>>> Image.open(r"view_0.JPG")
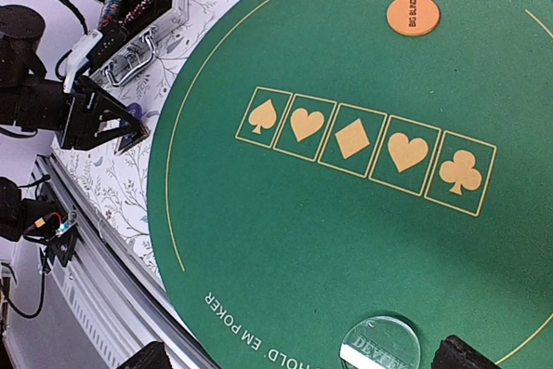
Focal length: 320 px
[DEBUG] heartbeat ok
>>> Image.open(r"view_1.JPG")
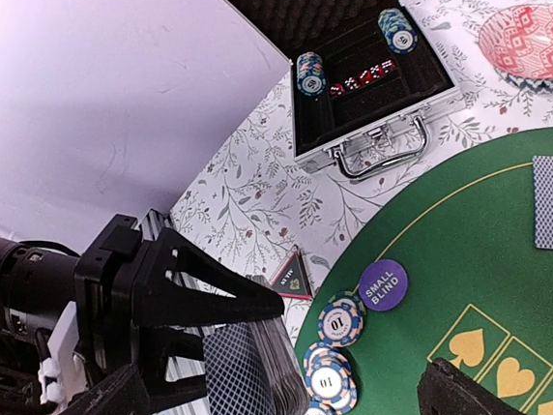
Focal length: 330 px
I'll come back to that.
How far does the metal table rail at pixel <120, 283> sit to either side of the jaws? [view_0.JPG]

Left: 22.3 cm

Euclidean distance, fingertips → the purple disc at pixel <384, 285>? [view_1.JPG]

20.3 cm

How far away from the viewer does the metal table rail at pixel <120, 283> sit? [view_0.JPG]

34.3 cm

